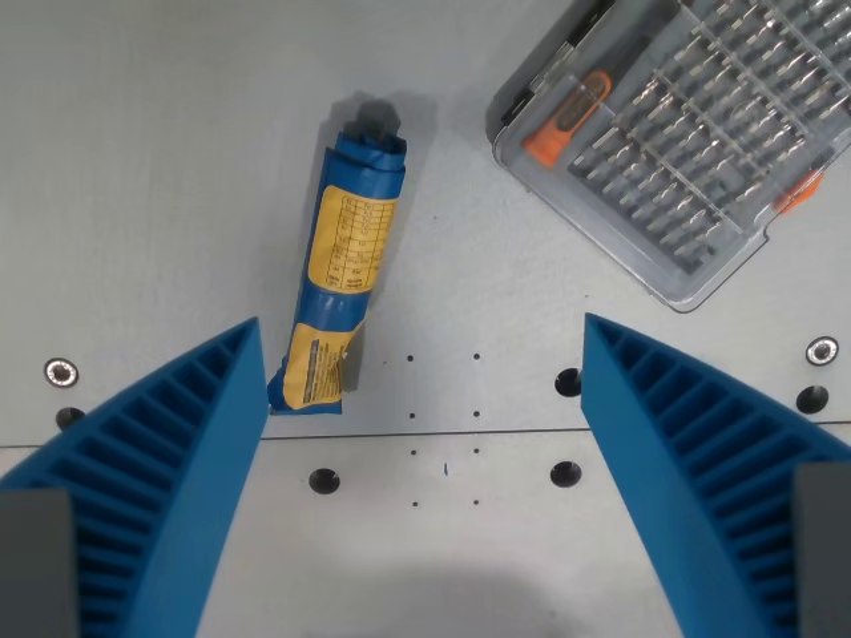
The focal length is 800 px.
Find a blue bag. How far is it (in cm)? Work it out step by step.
Pixel: (343, 266)
Edges: (304, 412), (376, 120)
Size in the image = √((376 - 304)² + (412 - 120)²) = 301 px
Actual size ≈ 14.9 cm
Depth = focal length × actual size / size in the image = 800 × 14.9 / 301 = 39.6 cm
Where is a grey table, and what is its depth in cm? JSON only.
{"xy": [133, 160], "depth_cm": 38.4}
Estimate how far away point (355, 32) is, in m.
0.361
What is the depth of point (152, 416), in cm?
11.9
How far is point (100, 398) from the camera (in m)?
0.440
